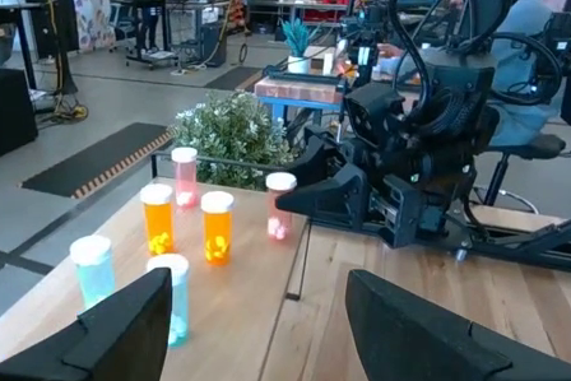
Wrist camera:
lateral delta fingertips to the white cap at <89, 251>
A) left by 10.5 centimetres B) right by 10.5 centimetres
A
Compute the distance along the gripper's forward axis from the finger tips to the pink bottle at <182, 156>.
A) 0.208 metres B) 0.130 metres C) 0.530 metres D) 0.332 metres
D
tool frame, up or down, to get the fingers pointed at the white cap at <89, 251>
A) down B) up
A
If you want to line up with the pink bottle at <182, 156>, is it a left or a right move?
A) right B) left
B
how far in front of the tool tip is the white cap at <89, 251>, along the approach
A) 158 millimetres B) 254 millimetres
A
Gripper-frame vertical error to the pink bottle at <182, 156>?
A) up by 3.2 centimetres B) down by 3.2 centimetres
B
